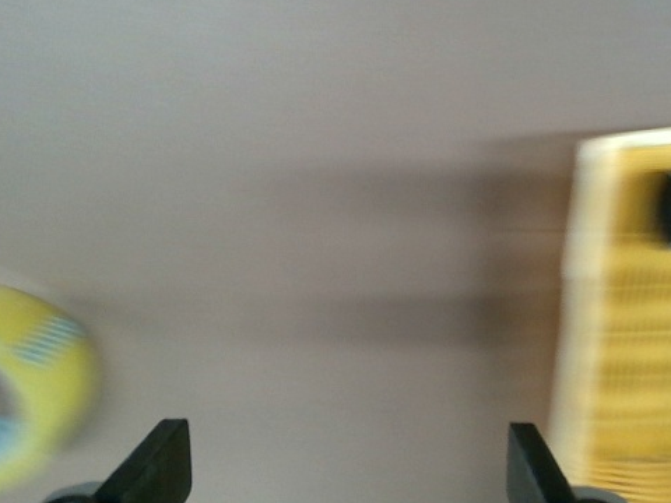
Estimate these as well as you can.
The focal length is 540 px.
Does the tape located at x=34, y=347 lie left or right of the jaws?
Pretty sure it's left.
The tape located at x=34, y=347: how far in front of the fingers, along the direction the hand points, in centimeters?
15.1 centimeters ahead.
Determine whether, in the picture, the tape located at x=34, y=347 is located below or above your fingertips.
The tape located at x=34, y=347 appears above the fingertips in the picture.
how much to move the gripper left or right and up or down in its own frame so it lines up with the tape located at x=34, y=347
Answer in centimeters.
Shift 19.7 centimeters to the left and 2.2 centimeters down.
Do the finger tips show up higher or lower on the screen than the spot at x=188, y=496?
In the 2D image, the finger tips appear higher than the spot at x=188, y=496.
